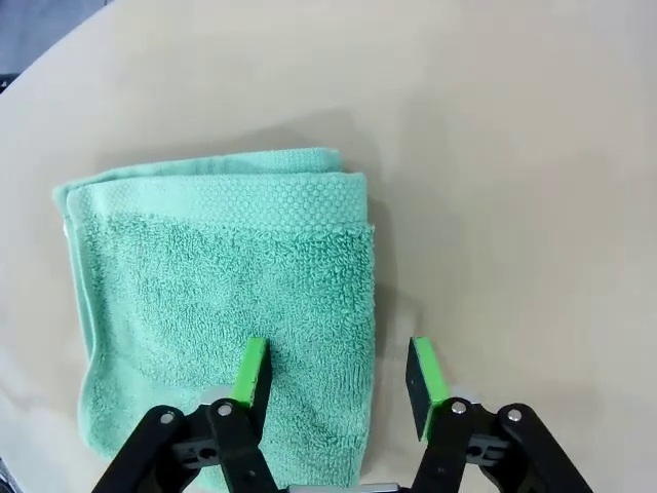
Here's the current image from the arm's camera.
Prompt: What's the camera depth reading for pixel (430, 131), in inches? Tell me briefly.
Response: 5.4 inches.

Prompt: Find the distance between the towel at (220, 298) and the camera. (Unit: inches) Tell me briefly.
Response: Roughly 5.8 inches from the viewpoint.

Prompt: Need to know the nearer one: pixel (102, 136) or pixel (104, 221). Tell me briefly.
Response: Pixel (104, 221), by the look of it.

Prompt: What is the depth value of pixel (159, 368), in inches? Tell me briefly.
Response: Roughly 6.5 inches.

Prompt: What's the range from the camera to pixel (241, 31), in inches? Tell me briefly.
Response: Estimated at 5.8 inches.

Prompt: Estimate how far from the lens pixel (104, 126) is. (Unit: inches) Tell me briefly.
Response: That's 7.1 inches.

Prompt: How far is pixel (607, 477) from me, looking through this camera, in inches? Tell me briefly.
Response: About 5.7 inches.

Prompt: Tell me how far it is between the towel at (220, 298) and pixel (430, 131). (Unit: inches) Tell me briefly.
Response: Estimated: 4.2 inches.

